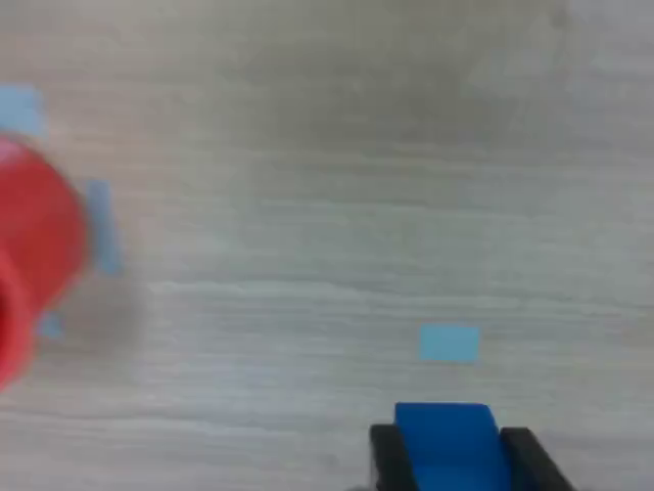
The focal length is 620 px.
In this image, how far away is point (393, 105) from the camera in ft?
0.808

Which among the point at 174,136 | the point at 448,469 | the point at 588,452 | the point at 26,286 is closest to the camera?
the point at 448,469

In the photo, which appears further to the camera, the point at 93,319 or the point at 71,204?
the point at 93,319

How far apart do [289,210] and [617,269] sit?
0.471ft

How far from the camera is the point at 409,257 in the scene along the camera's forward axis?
275 millimetres

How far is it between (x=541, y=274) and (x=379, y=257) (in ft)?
0.232

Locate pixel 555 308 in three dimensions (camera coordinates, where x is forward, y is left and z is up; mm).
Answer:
(281, -103, -27)

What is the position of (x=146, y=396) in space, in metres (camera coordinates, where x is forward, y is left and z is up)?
(0.316, 0.090, -0.075)

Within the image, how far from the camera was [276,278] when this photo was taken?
0.284 m

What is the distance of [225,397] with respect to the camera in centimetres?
31.4

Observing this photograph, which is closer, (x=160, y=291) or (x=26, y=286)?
(x=26, y=286)

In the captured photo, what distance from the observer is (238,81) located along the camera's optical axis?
24.6 cm

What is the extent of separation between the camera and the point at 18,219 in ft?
0.720

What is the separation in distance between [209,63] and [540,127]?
131mm

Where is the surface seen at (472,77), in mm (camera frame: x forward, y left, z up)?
(240, -56, 65)

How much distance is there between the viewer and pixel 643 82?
23.7 cm

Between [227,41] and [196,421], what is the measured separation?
0.619ft

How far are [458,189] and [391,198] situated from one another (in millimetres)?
28

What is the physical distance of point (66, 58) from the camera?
246 millimetres

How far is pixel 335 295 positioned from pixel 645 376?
0.490 feet

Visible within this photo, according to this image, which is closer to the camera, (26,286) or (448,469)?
(448,469)

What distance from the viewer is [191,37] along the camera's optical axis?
24.0cm

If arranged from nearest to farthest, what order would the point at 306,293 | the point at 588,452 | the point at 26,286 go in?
the point at 26,286
the point at 306,293
the point at 588,452
